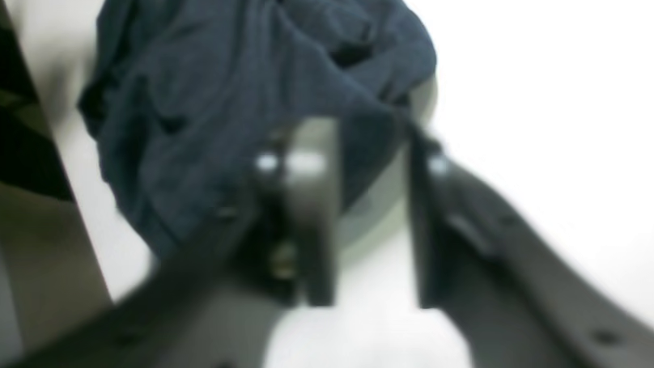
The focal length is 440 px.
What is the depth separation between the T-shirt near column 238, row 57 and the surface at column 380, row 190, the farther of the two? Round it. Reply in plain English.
0.03 meters farther.

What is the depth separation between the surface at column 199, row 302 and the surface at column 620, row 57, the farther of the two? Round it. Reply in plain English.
0.11 meters farther.

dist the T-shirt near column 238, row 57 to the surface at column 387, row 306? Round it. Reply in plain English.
approx 0.13 meters

